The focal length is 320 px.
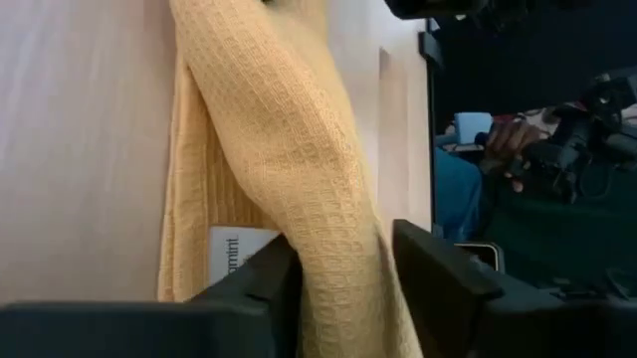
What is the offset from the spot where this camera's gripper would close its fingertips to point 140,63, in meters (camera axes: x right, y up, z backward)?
(-0.074, 0.061, -0.003)

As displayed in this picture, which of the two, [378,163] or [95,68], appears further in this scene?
[378,163]

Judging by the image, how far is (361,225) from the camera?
89 millimetres

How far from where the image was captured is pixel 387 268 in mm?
95

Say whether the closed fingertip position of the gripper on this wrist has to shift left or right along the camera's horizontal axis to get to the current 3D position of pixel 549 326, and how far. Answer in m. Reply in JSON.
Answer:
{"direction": "right", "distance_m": 0.020}

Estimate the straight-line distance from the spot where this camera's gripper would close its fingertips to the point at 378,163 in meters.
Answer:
0.130

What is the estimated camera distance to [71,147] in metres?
0.095

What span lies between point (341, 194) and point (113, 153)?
7.5 cm

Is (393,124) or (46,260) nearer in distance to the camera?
(46,260)

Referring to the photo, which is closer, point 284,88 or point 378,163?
point 284,88

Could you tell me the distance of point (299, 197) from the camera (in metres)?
0.090

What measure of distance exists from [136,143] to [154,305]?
0.089m

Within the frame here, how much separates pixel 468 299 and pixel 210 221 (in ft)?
0.286

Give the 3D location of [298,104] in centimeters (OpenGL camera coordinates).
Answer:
(-0.7, 2.2, -9.3)

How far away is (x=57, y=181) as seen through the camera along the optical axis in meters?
0.091

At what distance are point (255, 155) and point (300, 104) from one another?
0.066 feet

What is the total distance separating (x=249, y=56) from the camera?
9.6 centimetres

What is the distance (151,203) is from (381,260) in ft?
0.259

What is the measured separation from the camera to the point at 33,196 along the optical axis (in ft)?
0.285

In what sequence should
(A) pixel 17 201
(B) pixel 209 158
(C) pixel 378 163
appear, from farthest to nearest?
(C) pixel 378 163
(B) pixel 209 158
(A) pixel 17 201

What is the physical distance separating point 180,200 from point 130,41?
0.190 ft

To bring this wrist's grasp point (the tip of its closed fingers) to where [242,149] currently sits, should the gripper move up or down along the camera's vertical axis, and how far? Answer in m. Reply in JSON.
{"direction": "up", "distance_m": 0.029}

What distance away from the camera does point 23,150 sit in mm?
86

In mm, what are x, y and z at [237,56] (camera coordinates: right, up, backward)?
(-25, 38, -96)

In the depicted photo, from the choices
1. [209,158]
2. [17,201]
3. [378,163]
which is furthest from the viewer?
[378,163]

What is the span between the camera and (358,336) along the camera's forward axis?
0.285ft

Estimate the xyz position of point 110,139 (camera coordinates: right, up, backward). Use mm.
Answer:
(-68, 14, -103)
